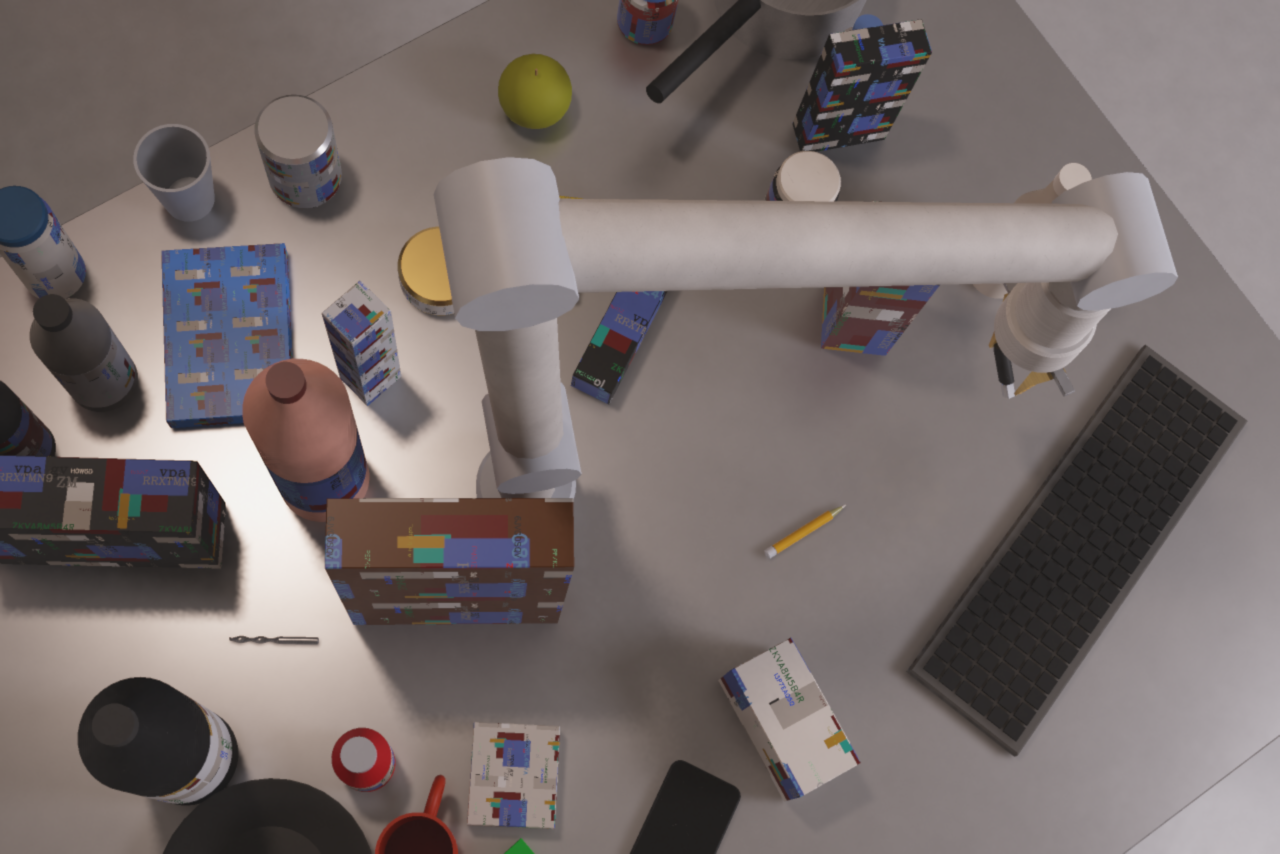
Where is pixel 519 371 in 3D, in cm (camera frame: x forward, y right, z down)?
(106.9, -8.2, -3.8)

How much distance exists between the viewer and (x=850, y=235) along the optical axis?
3.321 feet

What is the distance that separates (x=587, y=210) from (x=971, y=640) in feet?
2.509

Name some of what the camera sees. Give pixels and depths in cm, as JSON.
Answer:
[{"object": "pen", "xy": [802, 532], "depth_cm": 154.0}, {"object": "cup", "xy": [176, 168], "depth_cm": 156.7}]

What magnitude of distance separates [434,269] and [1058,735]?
762 millimetres

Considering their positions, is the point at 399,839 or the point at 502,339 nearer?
the point at 502,339

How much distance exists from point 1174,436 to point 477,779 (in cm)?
78.0

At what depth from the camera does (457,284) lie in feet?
2.947

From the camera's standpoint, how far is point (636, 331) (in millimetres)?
1552

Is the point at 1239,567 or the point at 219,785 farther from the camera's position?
the point at 1239,567

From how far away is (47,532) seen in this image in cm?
133.1

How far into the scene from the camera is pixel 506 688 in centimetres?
147.9

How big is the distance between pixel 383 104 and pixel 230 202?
18.9 cm

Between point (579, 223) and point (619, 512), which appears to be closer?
point (579, 223)

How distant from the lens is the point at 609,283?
943 mm

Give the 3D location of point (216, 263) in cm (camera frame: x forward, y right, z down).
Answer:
(154.2, -41.7, -16.1)

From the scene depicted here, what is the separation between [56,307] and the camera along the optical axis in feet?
4.399

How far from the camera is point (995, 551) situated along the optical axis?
61.04 inches
